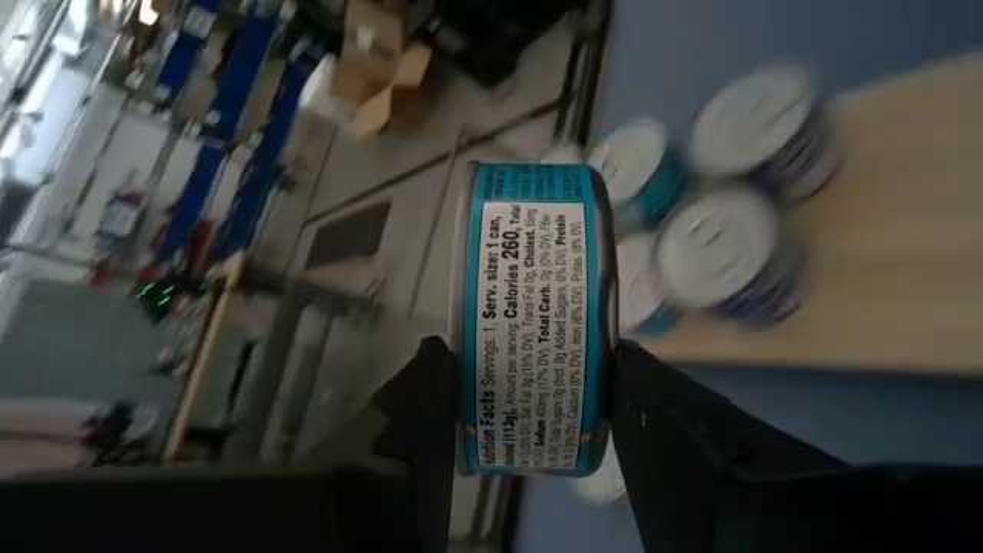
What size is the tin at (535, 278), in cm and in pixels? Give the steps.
True size ≈ 6.9 cm
Edges: (535, 163), (535, 473)
Size in pixels = 473 - 163 = 310 px
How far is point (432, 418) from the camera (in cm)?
7.2
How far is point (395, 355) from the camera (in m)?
2.562
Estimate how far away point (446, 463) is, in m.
0.082
